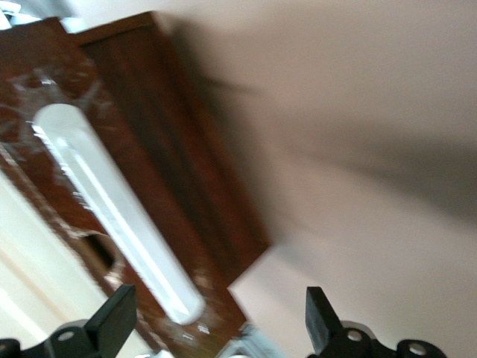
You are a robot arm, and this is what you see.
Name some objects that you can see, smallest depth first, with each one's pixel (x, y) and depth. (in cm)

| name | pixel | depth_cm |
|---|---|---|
| white door handle | [65, 131] | 24.2 |
| brown wooden door | [127, 78] | 31.7 |

